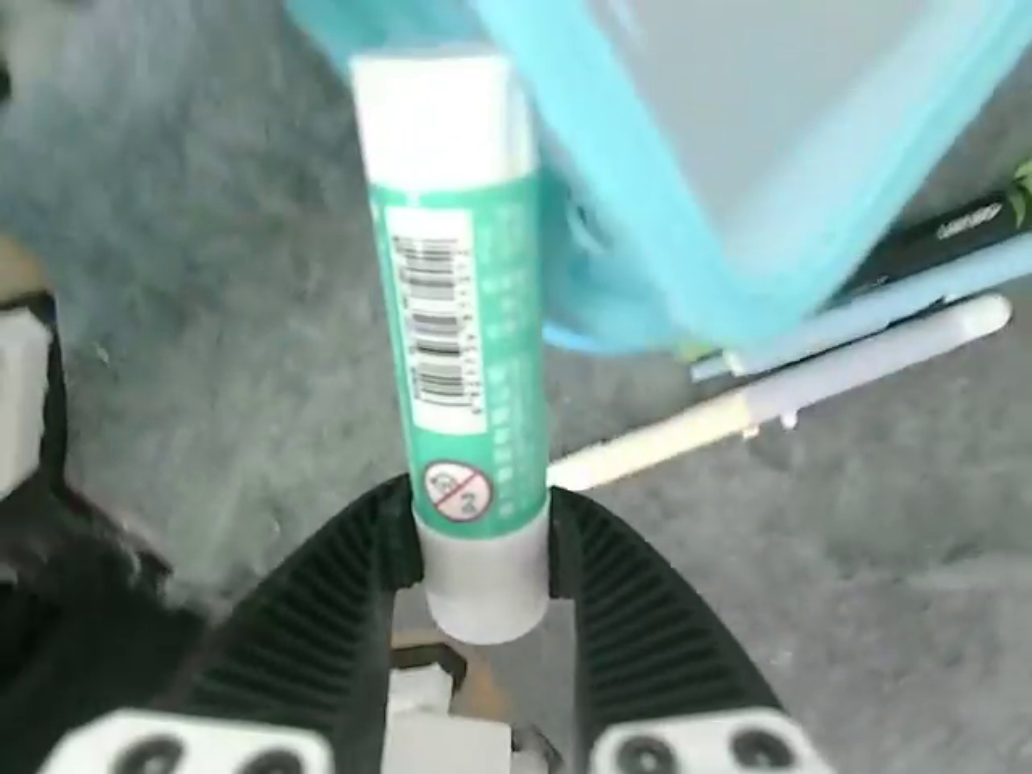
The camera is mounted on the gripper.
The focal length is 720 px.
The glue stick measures 21 mm across.
